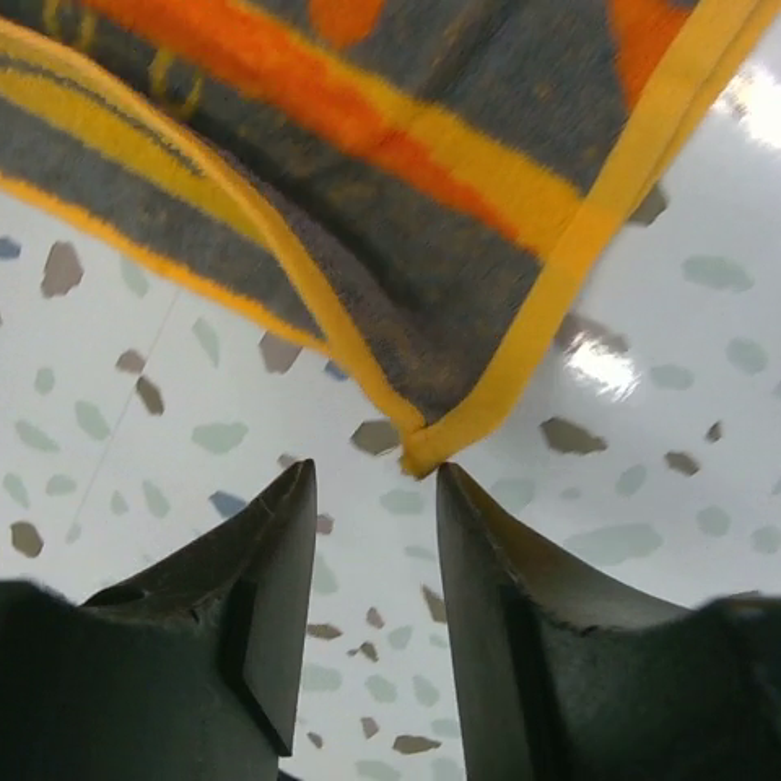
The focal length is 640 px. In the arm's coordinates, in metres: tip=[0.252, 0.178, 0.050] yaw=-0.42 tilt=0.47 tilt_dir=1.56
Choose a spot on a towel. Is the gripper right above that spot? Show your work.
Towel: pixel (397, 179)
Spot straight below the gripper: (399, 415)
Gap right in the picture ≈ -0.001 m
Gap up in the picture ≈ 0.063 m
Picture right, in the arm's axes = (cos(yaw), sin(yaw)) = (cos(-0.42), sin(-0.42)) = (0.913, -0.408)
Picture up, in the arm's axes = (-sin(yaw), cos(yaw)) = (0.408, 0.913)
Move = gap right · picture right + gap up · picture up = -0.001 · (0.913, -0.408) + 0.063 · (0.408, 0.913) = (0.025, 0.058) m
Goal = tip + move = (0.252, 0.178) + (0.025, 0.058) = (0.277, 0.236) m
Distance to move = √(0.025² + 0.058²) = 0.063 m
Lined up (within 0.02 m)? 0.063 ≥ 0.02, so no
